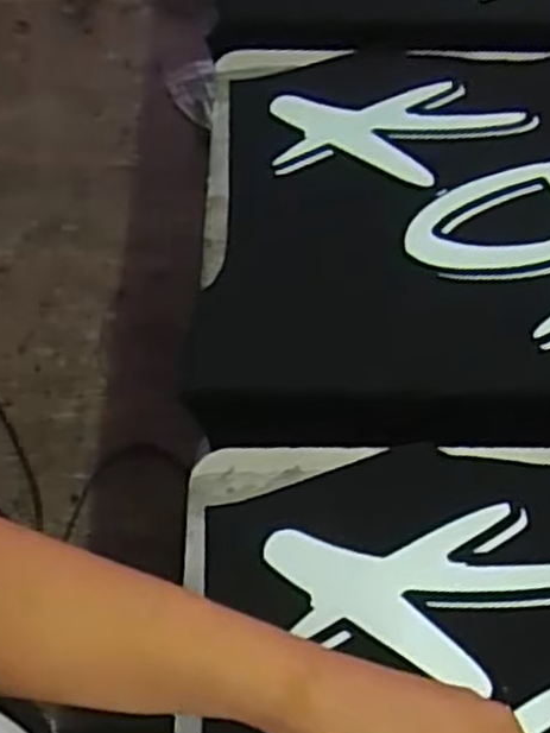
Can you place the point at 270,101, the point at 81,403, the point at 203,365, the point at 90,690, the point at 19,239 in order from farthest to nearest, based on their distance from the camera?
the point at 19,239 → the point at 81,403 → the point at 270,101 → the point at 203,365 → the point at 90,690

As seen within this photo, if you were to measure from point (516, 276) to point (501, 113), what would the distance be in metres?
0.189

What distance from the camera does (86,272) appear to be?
1.709 meters

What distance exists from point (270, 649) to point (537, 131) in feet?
2.117

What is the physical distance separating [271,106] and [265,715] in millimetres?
637

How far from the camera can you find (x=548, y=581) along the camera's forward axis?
611mm

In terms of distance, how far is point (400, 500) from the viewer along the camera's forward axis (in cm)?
64.6

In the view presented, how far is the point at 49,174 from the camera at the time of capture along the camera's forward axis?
185.9cm

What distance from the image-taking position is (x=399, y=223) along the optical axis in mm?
779

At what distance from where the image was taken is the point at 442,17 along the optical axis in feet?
3.041

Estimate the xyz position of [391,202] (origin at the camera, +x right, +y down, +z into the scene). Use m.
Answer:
(0.104, -0.146, 0.791)

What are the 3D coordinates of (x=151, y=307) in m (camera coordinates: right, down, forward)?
(-0.230, -0.109, 1.641)

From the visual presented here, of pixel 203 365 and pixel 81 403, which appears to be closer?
pixel 203 365

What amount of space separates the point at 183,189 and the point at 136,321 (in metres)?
0.311

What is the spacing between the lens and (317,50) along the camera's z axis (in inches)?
35.31

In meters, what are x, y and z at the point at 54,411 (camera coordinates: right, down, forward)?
(-0.394, 0.082, 1.571)

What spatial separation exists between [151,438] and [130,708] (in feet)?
3.696

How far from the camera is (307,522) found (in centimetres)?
63.8

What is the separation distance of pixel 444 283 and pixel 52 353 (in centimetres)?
102.7

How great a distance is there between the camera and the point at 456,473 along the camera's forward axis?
65.5 centimetres

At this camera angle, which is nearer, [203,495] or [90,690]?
[90,690]

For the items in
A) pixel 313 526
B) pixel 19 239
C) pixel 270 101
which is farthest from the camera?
pixel 19 239

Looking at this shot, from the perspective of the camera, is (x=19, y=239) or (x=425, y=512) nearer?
(x=425, y=512)
